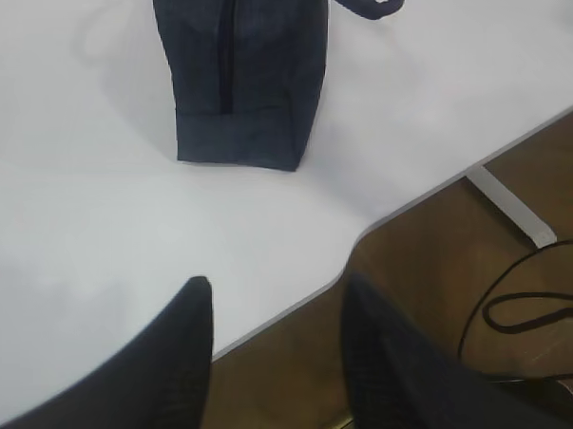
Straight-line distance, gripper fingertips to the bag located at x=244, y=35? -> 28.2 cm.
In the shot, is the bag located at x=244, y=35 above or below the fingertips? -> Above.
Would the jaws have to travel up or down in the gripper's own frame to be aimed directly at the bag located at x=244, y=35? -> Up.
